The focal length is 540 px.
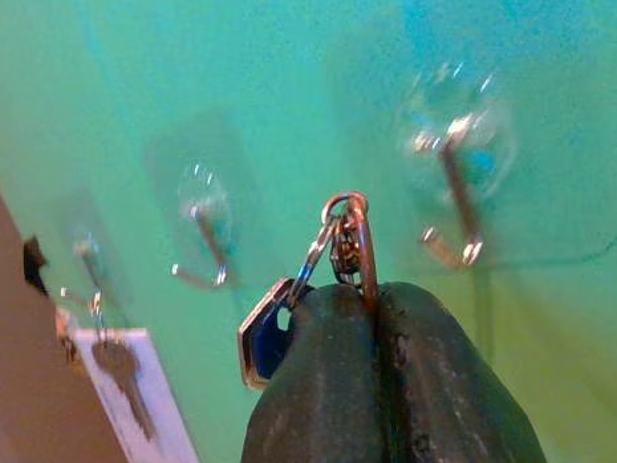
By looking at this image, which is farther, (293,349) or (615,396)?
(615,396)

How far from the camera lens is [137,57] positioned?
17.6 centimetres

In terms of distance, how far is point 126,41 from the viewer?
0.582 ft

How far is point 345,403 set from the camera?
0.205 ft

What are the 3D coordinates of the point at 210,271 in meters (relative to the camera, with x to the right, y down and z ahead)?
(-0.035, 0.014, 0.191)

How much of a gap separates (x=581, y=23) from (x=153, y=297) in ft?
0.616

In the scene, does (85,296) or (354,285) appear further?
(85,296)

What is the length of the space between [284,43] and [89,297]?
0.191 meters

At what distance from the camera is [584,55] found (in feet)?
0.306

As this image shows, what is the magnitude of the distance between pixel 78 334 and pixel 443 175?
21.4cm

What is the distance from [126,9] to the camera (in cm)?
17.2

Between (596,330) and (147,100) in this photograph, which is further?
(147,100)

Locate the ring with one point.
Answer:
(348, 228)

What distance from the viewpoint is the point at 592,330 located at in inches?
4.27

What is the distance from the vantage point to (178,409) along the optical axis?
250 millimetres

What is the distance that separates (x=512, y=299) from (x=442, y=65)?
2.09 inches

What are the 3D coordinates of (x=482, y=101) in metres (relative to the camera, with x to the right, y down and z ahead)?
(0.035, -0.026, 0.108)

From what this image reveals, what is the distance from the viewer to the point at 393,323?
0.259ft

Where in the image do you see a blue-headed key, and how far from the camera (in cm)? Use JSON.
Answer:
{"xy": [262, 333], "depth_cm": 9.6}
